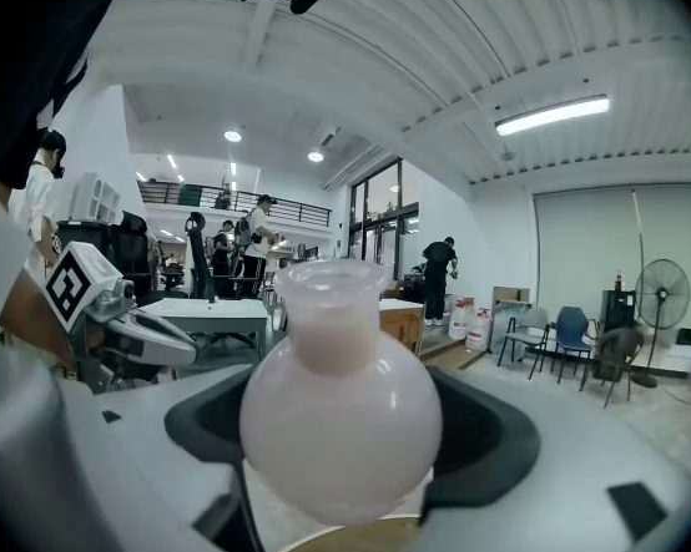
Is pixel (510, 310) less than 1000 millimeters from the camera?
no
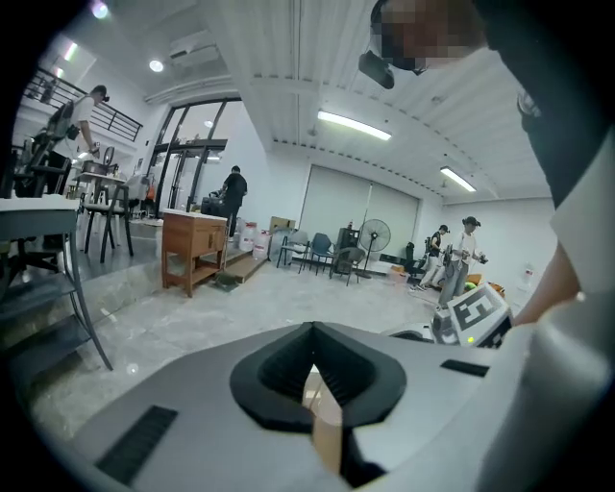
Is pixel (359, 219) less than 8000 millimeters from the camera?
yes
